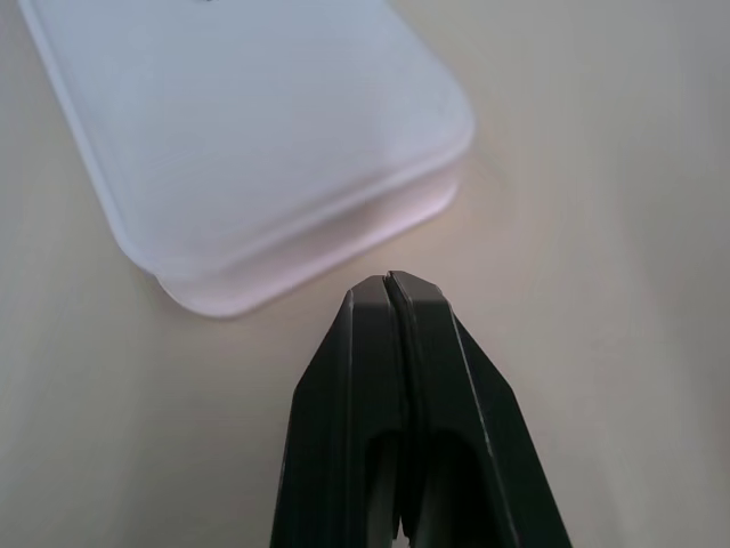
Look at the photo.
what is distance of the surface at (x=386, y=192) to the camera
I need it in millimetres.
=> 101 millimetres.
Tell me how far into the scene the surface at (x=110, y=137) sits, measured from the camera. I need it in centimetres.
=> 10.4 centimetres.
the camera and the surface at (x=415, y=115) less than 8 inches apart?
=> Yes.
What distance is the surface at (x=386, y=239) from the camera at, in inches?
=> 4.7 inches.
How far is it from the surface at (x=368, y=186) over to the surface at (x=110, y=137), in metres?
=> 0.062 metres.
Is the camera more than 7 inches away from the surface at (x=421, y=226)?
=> No.
